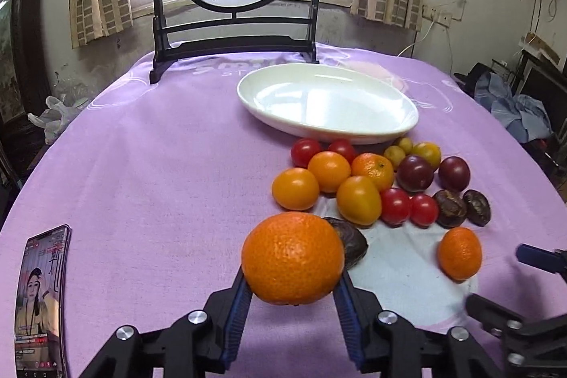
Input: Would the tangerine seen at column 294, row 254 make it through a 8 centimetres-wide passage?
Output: yes
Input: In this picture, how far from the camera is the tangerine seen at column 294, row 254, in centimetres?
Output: 9.1 centimetres
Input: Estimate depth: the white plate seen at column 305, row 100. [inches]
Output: 13.3 inches
